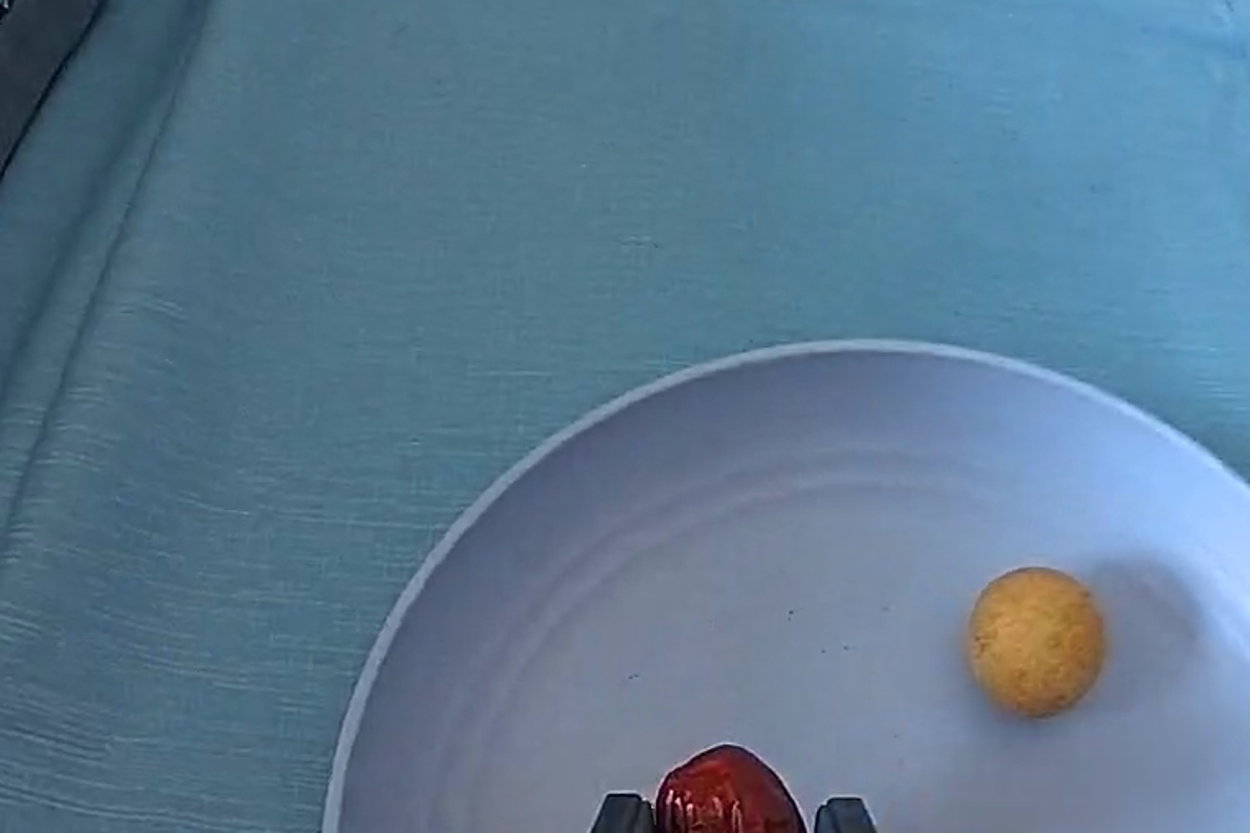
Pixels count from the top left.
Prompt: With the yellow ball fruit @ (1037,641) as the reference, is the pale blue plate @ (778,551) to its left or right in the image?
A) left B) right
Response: A

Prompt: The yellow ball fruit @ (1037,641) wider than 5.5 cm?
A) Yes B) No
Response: B

